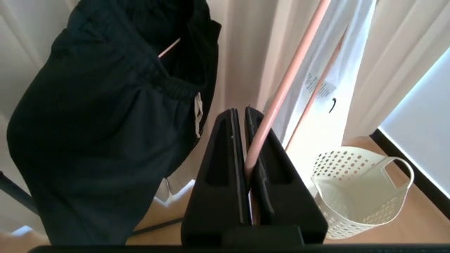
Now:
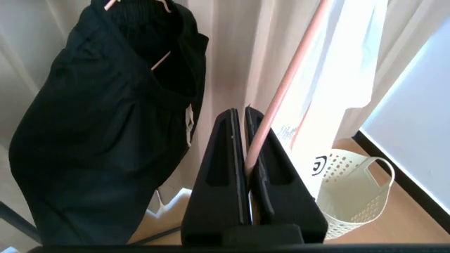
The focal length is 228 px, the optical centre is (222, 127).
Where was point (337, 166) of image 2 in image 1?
[352, 165]
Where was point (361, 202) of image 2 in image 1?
[376, 202]
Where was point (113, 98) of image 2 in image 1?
[117, 83]
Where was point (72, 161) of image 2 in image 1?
[73, 146]
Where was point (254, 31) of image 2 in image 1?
[270, 19]
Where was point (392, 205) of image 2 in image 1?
[411, 209]
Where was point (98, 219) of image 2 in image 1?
[101, 207]
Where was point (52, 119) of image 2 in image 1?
[52, 102]
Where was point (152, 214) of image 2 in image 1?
[160, 202]
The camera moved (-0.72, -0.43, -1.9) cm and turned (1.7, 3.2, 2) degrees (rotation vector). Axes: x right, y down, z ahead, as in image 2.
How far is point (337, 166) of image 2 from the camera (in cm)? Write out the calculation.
In image 1: (352, 165)
Lens distortion: small
With the camera's turn undone = (352, 165) rotated by (-1.7, -3.2, -2) degrees = (338, 167)
Shift in x = 338 - 337 = 1 px, too small to triangulate
Depth: about 117.6 cm
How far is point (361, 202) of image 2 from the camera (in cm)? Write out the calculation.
In image 1: (376, 202)
Lens distortion: small
With the camera's turn undone = (376, 202) rotated by (-1.7, -3.2, -2) degrees = (362, 202)
Shift in x = 362 - 361 = 1 px, too small to triangulate
Depth: about 109.2 cm
